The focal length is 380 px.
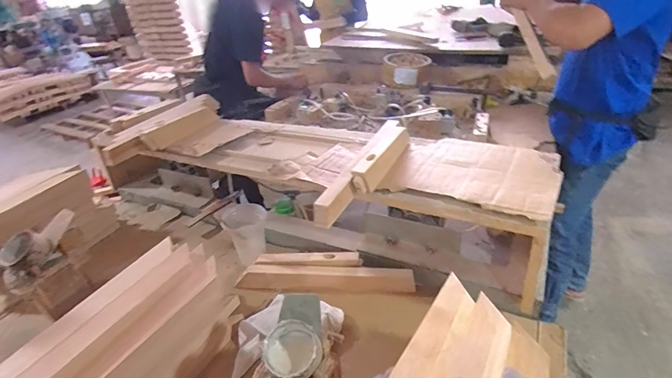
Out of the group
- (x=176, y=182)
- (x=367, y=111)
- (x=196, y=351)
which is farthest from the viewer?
(x=367, y=111)

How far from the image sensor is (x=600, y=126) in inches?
49.72

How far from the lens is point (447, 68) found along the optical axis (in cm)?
205.0

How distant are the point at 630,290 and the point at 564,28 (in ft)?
4.539

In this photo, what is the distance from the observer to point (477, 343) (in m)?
0.523

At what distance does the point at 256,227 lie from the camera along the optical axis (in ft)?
3.303

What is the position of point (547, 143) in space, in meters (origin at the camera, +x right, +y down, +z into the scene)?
(0.774, -0.168, 1.396)

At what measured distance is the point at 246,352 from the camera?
0.795 m

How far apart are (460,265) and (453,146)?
30.6 cm

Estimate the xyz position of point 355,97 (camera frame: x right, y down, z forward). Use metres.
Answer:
(0.106, -0.487, 2.026)

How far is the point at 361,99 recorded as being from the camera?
203.9 cm

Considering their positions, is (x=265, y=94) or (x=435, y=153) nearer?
(x=435, y=153)

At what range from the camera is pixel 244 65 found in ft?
6.517

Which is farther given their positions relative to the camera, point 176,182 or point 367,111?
point 367,111

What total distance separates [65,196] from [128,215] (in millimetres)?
288

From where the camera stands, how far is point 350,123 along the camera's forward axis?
1778 mm

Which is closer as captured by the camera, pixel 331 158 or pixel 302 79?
pixel 331 158

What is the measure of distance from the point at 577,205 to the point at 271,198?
176.9 centimetres

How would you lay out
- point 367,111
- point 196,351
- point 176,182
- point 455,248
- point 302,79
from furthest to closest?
point 302,79 > point 367,111 > point 176,182 > point 455,248 > point 196,351

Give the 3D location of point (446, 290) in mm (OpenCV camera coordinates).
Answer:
(176, 162, 607)

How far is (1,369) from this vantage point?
0.605 meters

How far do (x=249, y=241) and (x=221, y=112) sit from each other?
1.204 metres

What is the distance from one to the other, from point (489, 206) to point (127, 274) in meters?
0.728
